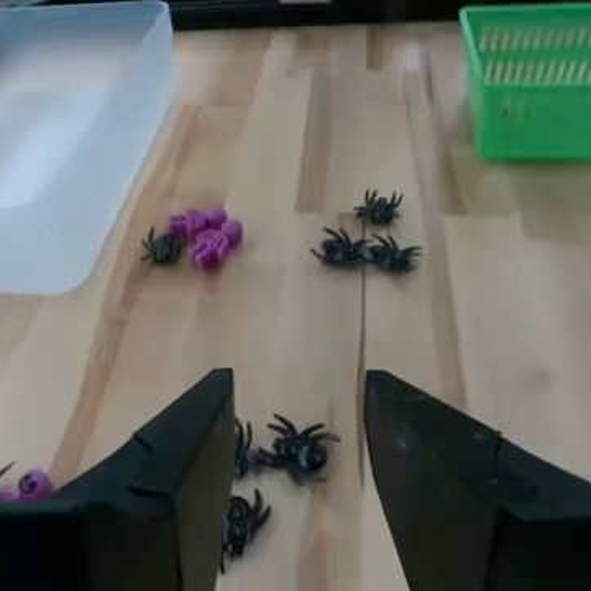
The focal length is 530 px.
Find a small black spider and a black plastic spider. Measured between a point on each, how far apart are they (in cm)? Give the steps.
Small black spider: at (343, 251), depth ≈ 29.1 cm
Black plastic spider: at (301, 452), depth ≈ 21.7 cm
Gap in the image plane ≈ 9.3 cm
Depth gap = 29.1 − 21.7 = 7.4 cm
Straight-line distance = √(gap in the image plane² + depth gap²) = √(9.3² + 7.4²) = 11.9 cm
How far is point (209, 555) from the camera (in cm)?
7.9
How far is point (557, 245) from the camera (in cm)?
28.3
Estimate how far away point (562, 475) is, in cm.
6.5
